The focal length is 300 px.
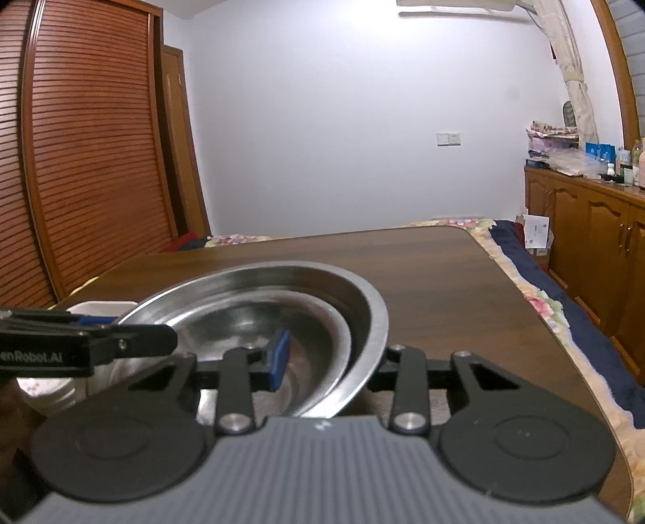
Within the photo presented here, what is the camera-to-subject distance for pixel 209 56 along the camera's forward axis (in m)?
1.911

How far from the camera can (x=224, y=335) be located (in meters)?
0.189

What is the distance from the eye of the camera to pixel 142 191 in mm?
1122

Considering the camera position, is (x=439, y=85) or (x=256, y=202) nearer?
(x=439, y=85)

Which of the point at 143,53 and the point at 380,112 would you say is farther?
the point at 380,112

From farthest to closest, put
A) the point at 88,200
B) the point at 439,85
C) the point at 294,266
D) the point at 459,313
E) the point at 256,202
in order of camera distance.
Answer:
the point at 256,202, the point at 439,85, the point at 88,200, the point at 459,313, the point at 294,266

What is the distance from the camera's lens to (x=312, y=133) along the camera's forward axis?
2025mm

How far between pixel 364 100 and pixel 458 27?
97.4 centimetres

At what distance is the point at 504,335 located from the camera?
18.5cm

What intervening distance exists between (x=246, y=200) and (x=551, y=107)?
8.430ft

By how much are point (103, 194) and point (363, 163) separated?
65.76 inches

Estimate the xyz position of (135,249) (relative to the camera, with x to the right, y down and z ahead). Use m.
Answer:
(-0.803, -0.065, 1.088)

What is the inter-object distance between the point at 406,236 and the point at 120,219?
111.7 centimetres

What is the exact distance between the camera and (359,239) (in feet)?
1.470

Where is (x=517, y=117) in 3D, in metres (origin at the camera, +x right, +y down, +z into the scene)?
(1.407, -1.070, 1.634)

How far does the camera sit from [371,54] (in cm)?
171.7

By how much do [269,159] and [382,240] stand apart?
1.968 m

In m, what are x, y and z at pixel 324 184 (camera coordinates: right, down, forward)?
(0.005, -0.593, 2.153)

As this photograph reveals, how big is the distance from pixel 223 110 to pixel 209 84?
29.7cm

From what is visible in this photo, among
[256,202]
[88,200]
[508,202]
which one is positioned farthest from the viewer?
[256,202]

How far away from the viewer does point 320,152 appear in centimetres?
206.9

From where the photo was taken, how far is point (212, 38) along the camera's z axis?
1.842 m

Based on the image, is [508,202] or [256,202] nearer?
[508,202]
